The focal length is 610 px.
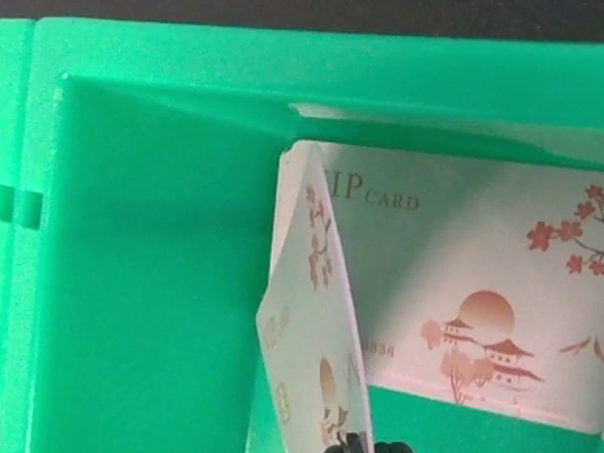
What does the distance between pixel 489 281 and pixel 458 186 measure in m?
0.023

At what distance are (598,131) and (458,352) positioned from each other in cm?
7.9

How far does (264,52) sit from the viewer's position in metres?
0.094

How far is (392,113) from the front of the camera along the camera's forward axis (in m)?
0.088

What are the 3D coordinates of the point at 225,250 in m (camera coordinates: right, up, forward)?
(-0.019, -0.006, 0.160)

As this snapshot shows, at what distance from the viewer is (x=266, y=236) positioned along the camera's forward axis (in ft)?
0.571

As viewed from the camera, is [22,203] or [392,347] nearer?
[22,203]

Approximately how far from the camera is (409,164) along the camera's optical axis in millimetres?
145

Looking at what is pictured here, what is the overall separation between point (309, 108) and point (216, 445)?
10.6cm

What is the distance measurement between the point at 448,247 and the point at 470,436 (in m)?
0.050

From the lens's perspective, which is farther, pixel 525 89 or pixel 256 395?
pixel 256 395

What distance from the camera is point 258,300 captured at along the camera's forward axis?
0.175 metres

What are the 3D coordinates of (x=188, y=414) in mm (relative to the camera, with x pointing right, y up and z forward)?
(-29, -48, 155)

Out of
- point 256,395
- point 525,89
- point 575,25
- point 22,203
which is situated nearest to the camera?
point 525,89

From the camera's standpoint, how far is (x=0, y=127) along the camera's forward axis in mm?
122

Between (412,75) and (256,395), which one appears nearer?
(412,75)

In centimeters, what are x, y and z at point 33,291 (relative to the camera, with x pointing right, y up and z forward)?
(-5.0, -1.2, 11.6)

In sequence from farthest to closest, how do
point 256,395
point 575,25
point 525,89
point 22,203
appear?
point 256,395 > point 575,25 > point 22,203 > point 525,89

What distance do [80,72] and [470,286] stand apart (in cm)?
9.2

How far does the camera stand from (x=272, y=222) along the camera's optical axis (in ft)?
0.572

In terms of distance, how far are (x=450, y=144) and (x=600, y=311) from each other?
50 millimetres

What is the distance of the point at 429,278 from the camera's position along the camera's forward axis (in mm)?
144

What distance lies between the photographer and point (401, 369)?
149 mm
